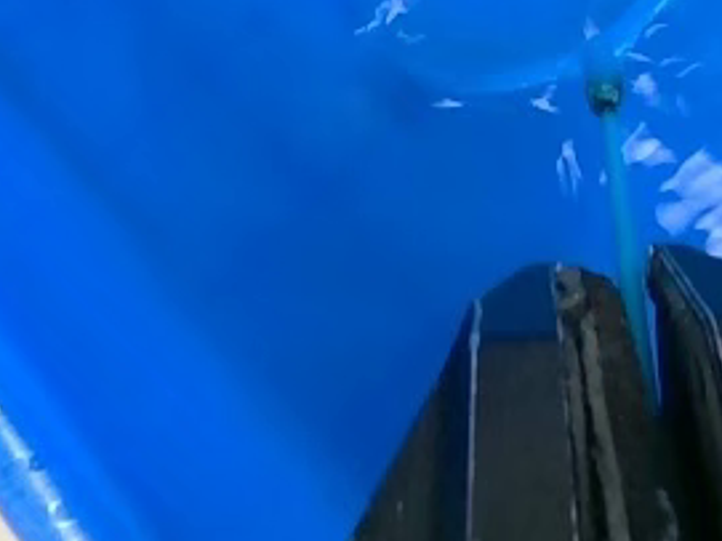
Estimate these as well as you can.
estimated depth of the spot at pixel <9, 91>: 0.18 m.
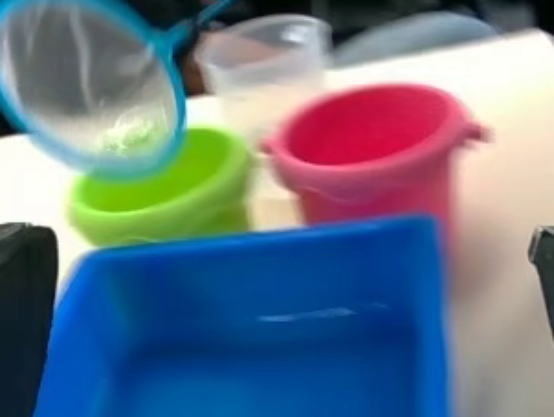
estimated depth of the spot at pixel <347, 107>: 0.47 m.
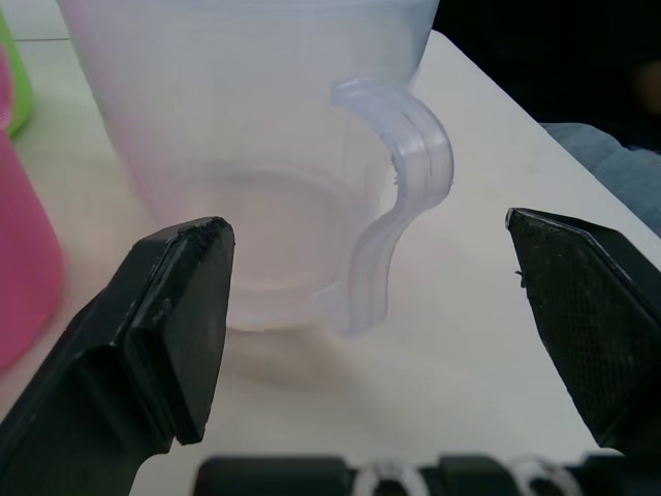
estimated depth of the spot at pixel <607, 280>: 0.06 m.
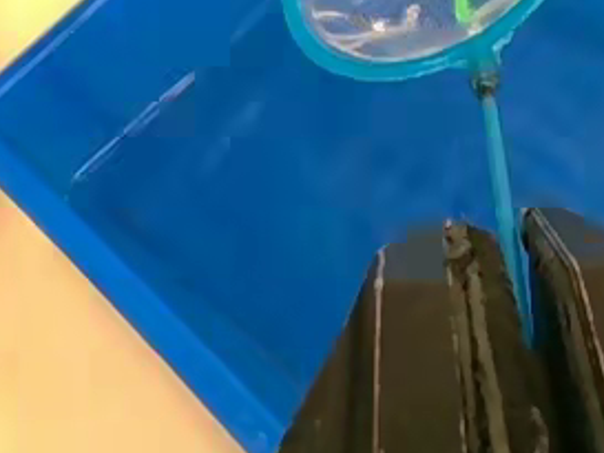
estimated depth of the spot at pixel <401, 390>: 0.06 m.
